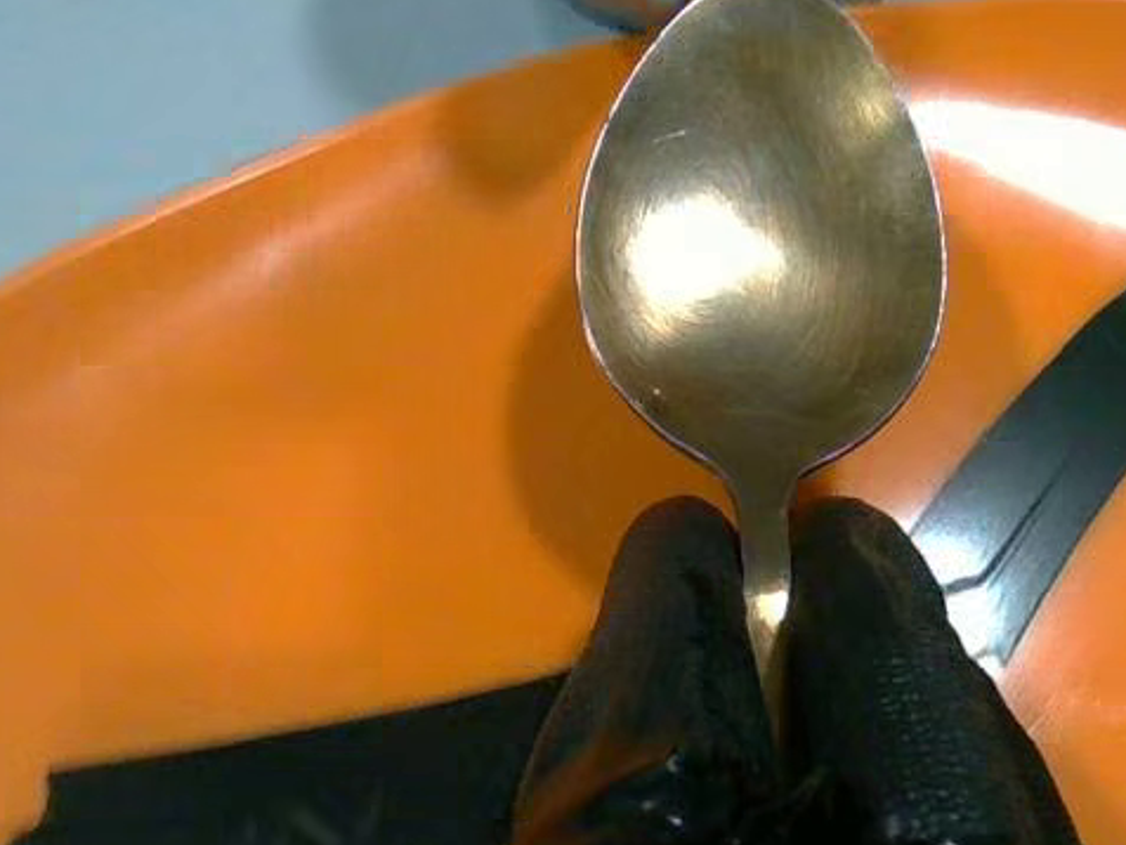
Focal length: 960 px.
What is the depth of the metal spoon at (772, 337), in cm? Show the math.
Physical span ≈ 3.9 cm
Edge pixels: (635, 405), (942, 254)
Span in the image = √((942 - 635)² + (405 - 254)²) = 342 px
Distance = focal length × physical span / span in the image = 960 × 3.9 / 342 = 10.9 cm
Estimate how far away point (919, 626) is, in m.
0.073
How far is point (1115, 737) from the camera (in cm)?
10.7
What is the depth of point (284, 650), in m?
0.110
